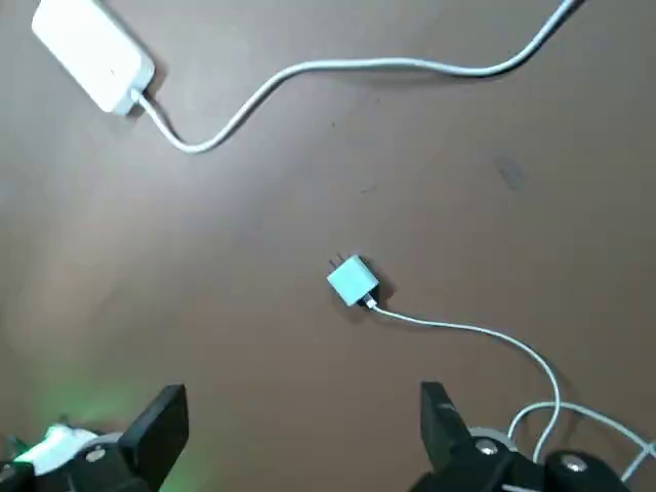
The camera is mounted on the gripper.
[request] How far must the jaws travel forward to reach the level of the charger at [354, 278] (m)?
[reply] Roughly 0.289 m
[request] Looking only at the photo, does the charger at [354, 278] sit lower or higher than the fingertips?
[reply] Higher
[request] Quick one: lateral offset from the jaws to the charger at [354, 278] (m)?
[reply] 0.035 m to the right
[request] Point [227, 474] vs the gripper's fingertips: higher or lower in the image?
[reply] Lower
